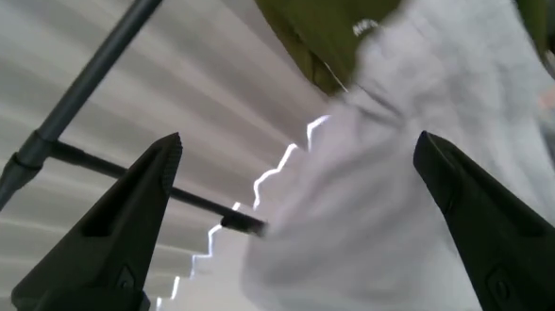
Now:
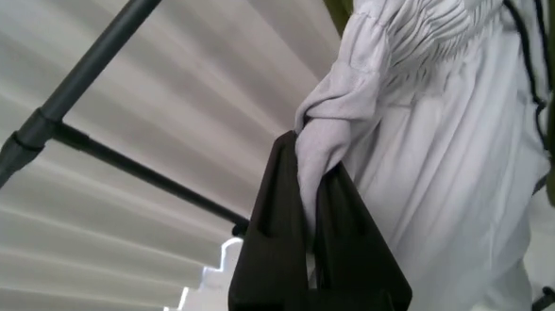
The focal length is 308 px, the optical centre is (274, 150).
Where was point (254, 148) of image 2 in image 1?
[233, 138]
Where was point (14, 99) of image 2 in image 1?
out of view
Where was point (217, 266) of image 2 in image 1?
[206, 252]
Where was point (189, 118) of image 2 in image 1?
[167, 114]
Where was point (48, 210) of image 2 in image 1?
[33, 215]
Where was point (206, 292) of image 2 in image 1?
[198, 278]
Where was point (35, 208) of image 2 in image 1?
[19, 214]
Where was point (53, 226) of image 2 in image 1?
[39, 230]
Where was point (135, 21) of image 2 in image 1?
[121, 46]
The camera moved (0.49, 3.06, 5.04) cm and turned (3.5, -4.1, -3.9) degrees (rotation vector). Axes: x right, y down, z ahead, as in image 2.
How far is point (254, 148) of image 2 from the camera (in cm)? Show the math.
In image 1: (233, 138)
Lens distortion: small
Without the rotation = (233, 138) rotated by (-3.5, 4.1, 3.9) degrees = (256, 155)
Disparity in y = 155 - 148 = 7 px, too small to triangulate
Estimated depth ≈ 135.5 cm
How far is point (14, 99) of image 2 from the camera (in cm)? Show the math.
In image 1: out of view, so can't triangulate
Estimated depth ≈ 86.3 cm
